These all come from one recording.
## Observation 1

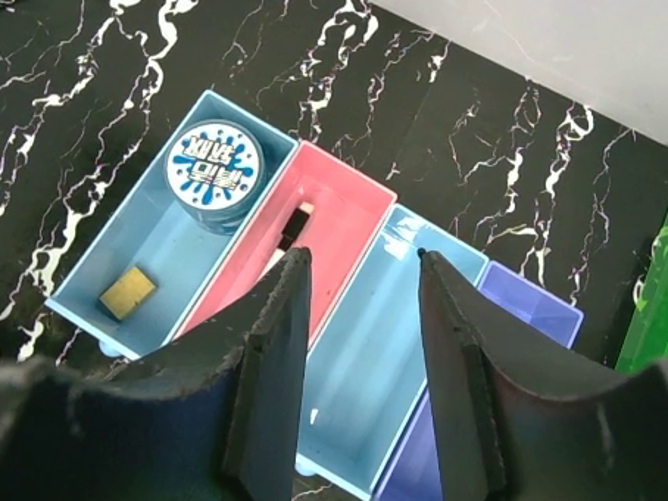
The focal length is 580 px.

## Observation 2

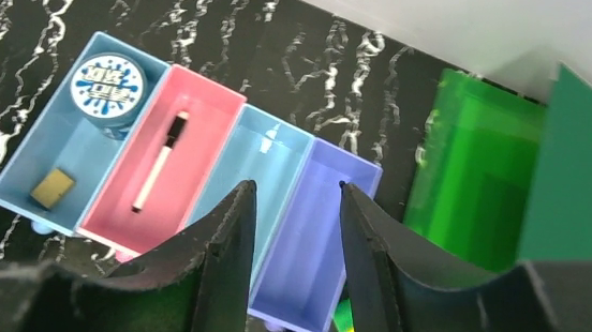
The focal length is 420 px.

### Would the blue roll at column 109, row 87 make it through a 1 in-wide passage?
No.

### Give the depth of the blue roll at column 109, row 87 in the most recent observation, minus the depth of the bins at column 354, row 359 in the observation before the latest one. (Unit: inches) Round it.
-2 in.

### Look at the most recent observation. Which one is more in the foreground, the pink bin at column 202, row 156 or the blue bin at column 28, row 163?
The blue bin.

